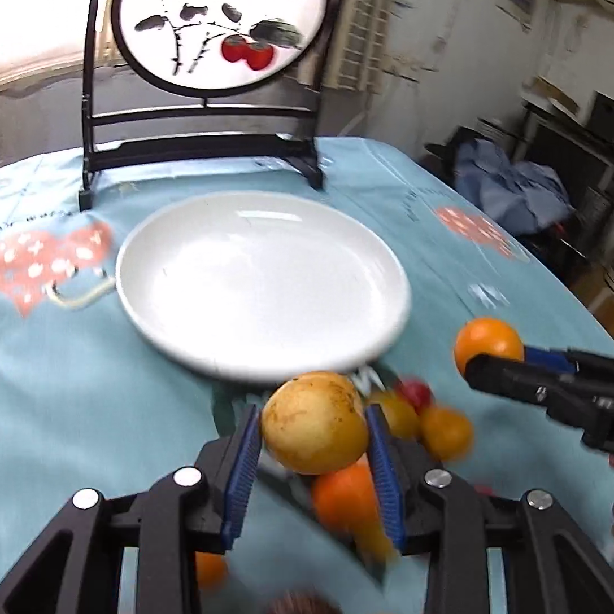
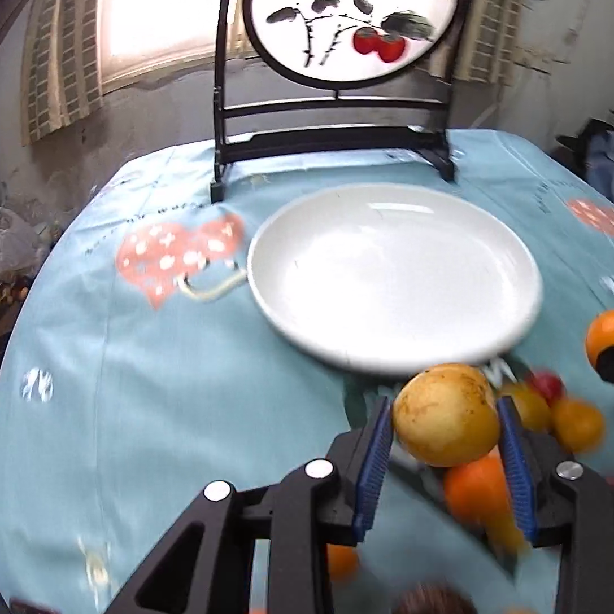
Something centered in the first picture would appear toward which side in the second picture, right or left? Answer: right
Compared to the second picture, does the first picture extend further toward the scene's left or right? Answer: right
